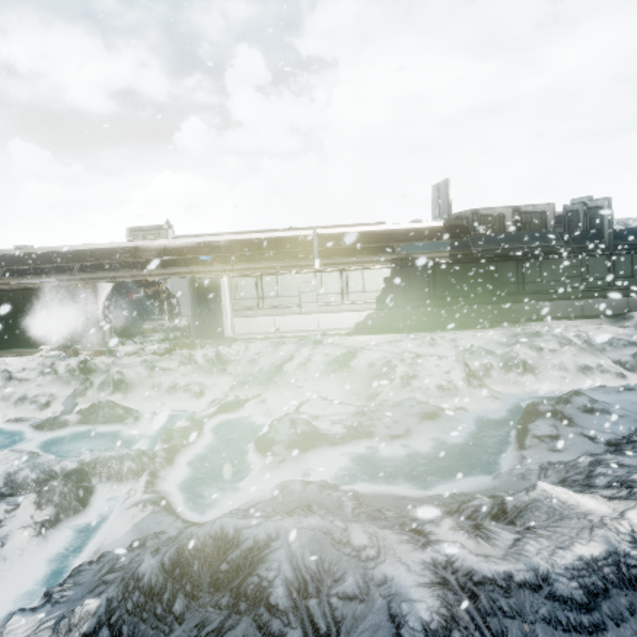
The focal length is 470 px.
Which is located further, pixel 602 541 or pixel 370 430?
pixel 370 430

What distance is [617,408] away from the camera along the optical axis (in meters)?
12.7

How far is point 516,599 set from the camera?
4784 mm

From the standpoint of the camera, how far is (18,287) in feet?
64.1

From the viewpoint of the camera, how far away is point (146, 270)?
66.1 ft

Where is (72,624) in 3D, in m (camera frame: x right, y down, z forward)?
(-2.88, 3.53, 5.51)

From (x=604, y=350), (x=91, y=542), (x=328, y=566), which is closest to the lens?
(x=328, y=566)

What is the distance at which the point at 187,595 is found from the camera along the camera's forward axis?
17.2 feet

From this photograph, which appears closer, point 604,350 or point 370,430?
point 370,430

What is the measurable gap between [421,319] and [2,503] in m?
15.6

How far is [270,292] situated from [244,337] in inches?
89.0

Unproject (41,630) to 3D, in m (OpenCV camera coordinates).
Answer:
(-3.38, 3.77, 5.74)

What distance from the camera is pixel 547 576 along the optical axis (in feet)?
16.0

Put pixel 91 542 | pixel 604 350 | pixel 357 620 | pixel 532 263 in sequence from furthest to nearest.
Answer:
1. pixel 532 263
2. pixel 604 350
3. pixel 91 542
4. pixel 357 620

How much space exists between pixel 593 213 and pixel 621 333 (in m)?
5.48

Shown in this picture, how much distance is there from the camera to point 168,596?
5290 mm

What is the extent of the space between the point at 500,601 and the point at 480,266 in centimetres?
1635

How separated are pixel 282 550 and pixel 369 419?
23.5ft

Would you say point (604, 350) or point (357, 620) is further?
point (604, 350)

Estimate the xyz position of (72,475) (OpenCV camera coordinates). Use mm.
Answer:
(-5247, 3311, 9823)

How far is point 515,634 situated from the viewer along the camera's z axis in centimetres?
454

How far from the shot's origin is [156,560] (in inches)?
225

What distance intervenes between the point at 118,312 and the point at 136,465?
20.9m
